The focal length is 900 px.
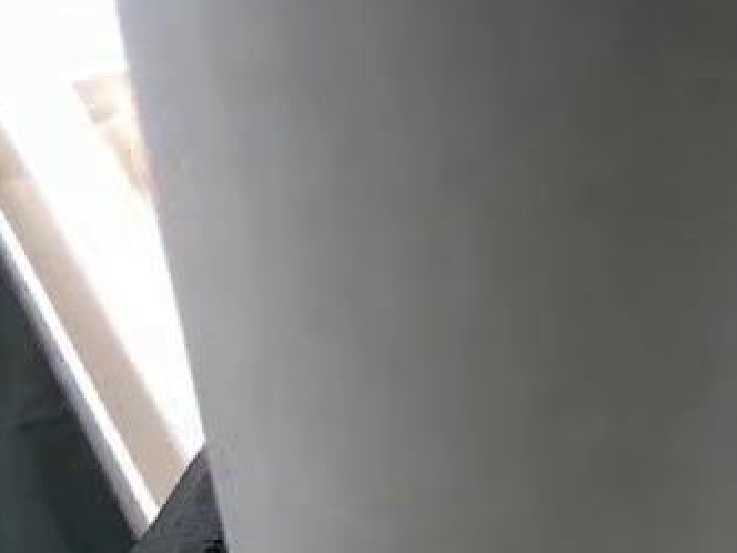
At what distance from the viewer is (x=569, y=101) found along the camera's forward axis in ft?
0.134

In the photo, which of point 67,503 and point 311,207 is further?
point 67,503

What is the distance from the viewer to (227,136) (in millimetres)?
48

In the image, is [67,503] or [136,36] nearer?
[136,36]

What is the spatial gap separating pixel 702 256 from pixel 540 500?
16mm

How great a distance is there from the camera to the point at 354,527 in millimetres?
54

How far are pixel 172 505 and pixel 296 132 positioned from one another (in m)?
0.040

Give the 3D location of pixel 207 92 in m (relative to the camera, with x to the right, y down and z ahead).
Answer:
(-0.008, -0.010, 0.048)

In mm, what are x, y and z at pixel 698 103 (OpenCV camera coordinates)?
(15, -8, 40)

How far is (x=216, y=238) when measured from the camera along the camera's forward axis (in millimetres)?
52

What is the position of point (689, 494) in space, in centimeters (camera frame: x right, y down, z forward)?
(1.8, 1.2, 4.9)

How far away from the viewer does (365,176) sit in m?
0.045

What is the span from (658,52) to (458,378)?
19 millimetres

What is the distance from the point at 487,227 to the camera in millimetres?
44

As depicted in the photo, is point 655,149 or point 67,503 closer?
point 655,149

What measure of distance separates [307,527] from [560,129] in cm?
2.9

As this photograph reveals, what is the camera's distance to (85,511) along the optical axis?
0.998ft

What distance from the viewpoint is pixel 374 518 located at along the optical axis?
53 mm

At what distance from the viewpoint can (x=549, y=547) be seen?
0.167 ft
